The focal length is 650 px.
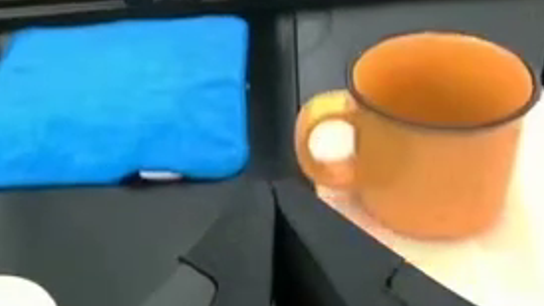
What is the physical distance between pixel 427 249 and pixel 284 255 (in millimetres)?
341

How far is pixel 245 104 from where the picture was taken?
60.9 centimetres

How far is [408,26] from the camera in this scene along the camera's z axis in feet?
2.325

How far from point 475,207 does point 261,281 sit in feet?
1.157

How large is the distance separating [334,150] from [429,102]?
0.079 meters

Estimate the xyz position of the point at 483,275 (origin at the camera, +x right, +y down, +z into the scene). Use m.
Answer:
(0.122, 0.070, 0.397)

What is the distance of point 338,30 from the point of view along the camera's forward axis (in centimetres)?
70.9

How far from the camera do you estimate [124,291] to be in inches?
17.59

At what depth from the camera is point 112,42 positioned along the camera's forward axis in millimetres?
707

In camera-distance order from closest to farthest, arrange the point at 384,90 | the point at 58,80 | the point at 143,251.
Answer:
the point at 384,90
the point at 143,251
the point at 58,80

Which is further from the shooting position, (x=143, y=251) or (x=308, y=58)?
(x=308, y=58)

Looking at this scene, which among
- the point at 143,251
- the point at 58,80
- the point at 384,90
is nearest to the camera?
the point at 384,90

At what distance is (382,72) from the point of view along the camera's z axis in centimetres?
42.2

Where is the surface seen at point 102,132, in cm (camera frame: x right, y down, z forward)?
(-15.8, -1.9, 58.2)

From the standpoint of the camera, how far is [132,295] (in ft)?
1.461

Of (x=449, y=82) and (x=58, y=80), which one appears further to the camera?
(x=58, y=80)

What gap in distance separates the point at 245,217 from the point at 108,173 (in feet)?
1.538

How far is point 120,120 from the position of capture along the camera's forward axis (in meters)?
0.594

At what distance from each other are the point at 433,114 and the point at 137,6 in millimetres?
438

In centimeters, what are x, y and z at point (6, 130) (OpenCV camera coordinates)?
(-25.3, -2.1, 58.8)

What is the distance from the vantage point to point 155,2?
755 mm

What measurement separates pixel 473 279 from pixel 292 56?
1.124ft
